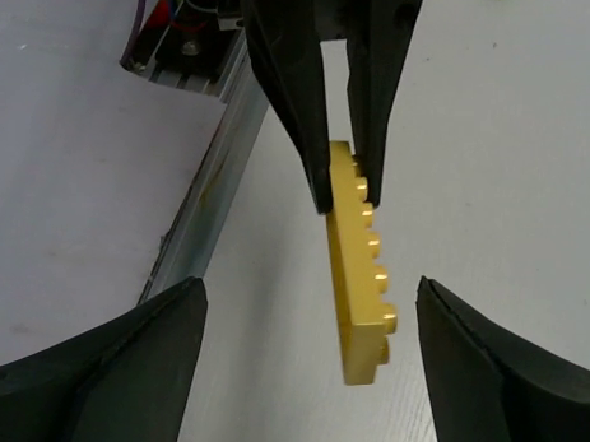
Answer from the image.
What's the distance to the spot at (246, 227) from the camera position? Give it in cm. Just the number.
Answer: 43.4
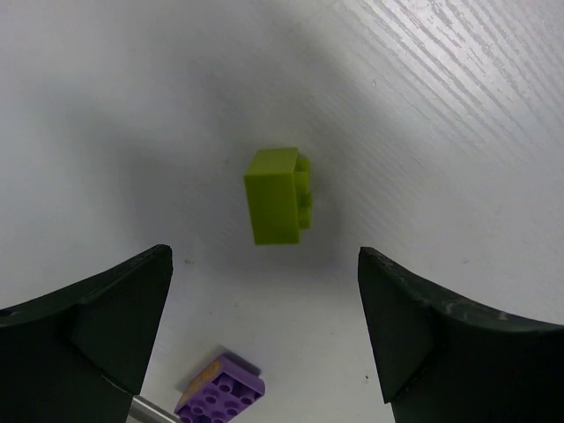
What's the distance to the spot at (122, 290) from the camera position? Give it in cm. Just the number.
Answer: 10.4
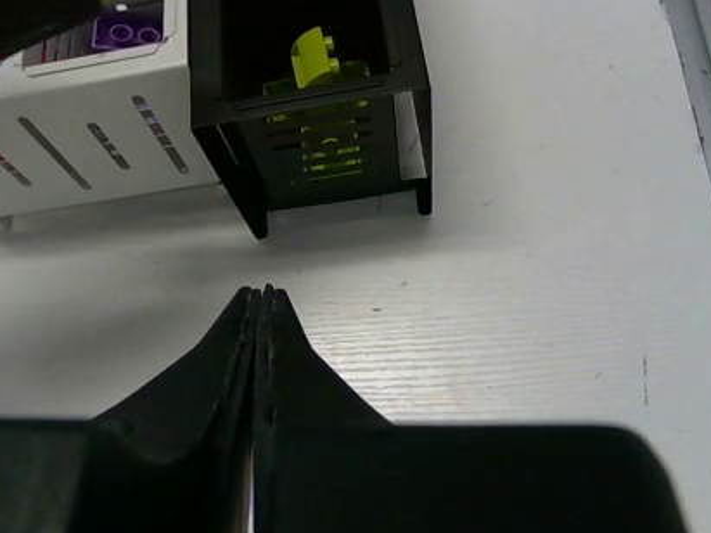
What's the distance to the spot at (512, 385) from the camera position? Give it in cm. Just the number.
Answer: 37.1
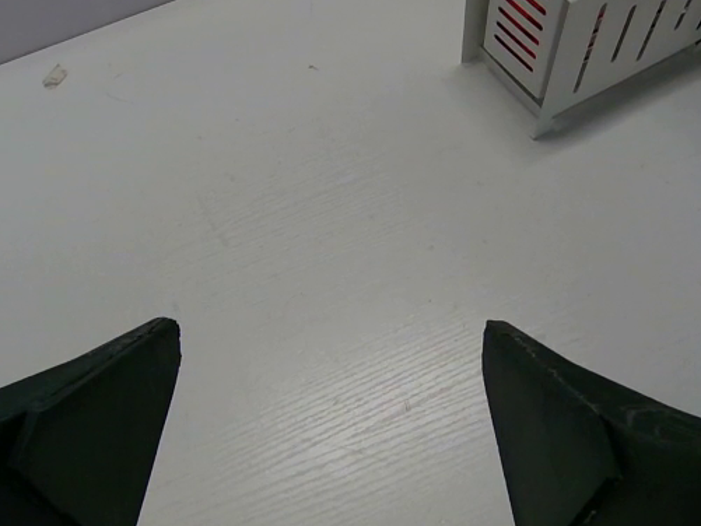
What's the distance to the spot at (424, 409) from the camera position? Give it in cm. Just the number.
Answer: 36.5
